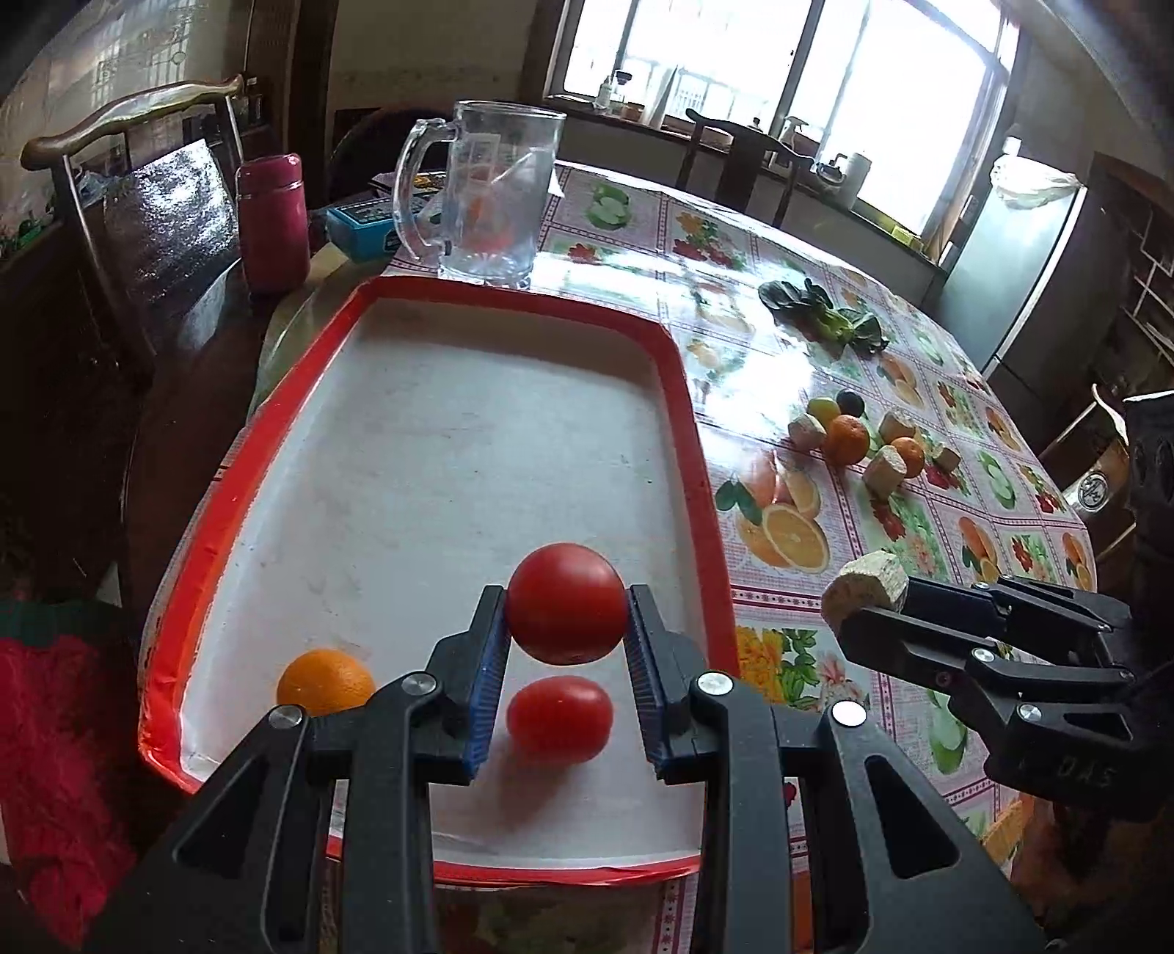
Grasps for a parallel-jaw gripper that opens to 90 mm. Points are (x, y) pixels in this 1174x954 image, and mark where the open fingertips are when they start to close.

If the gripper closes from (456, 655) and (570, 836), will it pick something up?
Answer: No

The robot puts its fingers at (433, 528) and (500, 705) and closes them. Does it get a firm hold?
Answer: No

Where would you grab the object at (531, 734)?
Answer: [[473, 720], [630, 727]]

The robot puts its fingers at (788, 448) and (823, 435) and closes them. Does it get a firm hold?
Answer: No

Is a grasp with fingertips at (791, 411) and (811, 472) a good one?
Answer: Yes

